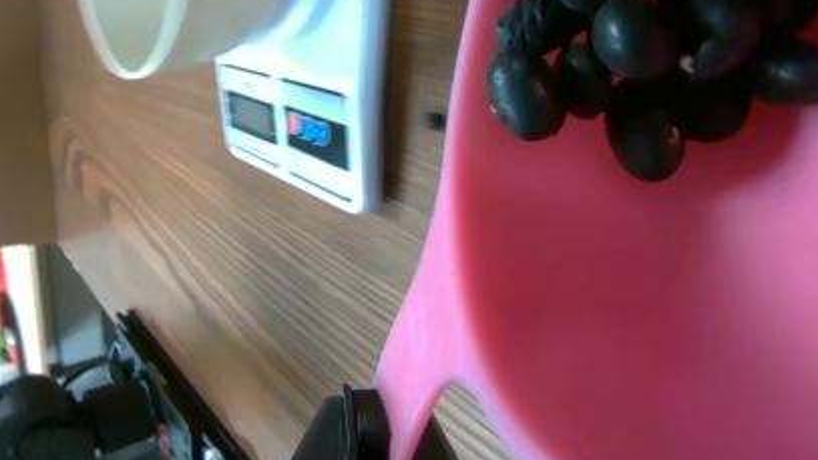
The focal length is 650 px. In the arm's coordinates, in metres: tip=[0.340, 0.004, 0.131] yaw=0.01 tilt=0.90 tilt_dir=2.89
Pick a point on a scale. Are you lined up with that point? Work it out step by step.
Scale: at (302, 77)
Going straight down, the gripper lands at: (777, 237)
Offset right in the image ≈ -0.223 m
Offset up in the image ≈ 0.035 m
Image right, in the arm's axes = (cos(yaw), sin(yaw)) = (cos(0.01), sin(0.01)) = (1.000, 0.010)
Image up, in the arm's axes = (-sin(yaw), cos(yaw)) = (-0.010, 1.000)
Move = offset right · image right + offset up · image up = -0.223 · (1.000, 0.010) + 0.035 · (-0.010, 1.000) = (-0.223, 0.033) m
Target = tip + move = (0.340, 0.004) + (-0.223, 0.033) = (0.117, 0.037) m
Length of the move = √((-0.223)² + 0.033²) = 0.225 m
Lined up (within 0.02 m)? 0.225 ≥ 0.02, so no
